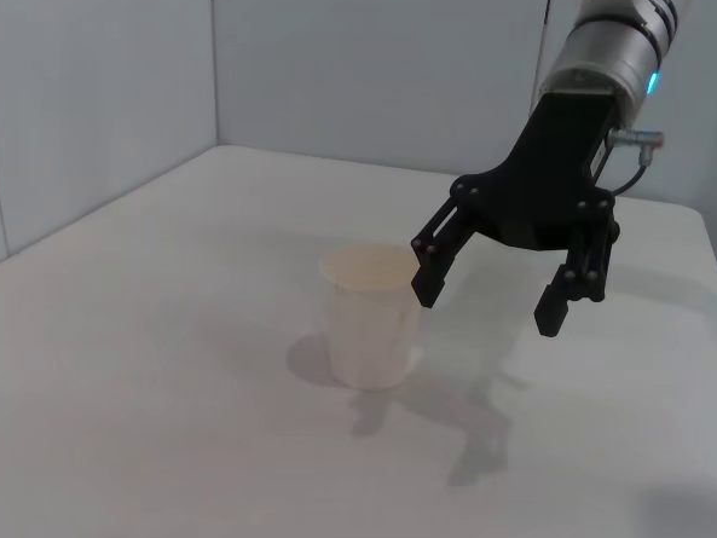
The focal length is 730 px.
The depth at the spot at <80, 175> is 70.1 cm.
The distance between the lens and the pale cup located at <370, 316> is 45.2 cm.
The spot at <707, 423> sits 47.9 cm from the camera.
Between the spot at <612, 438> and the spot at <168, 59>, the more distant from the lens is the spot at <168, 59>.
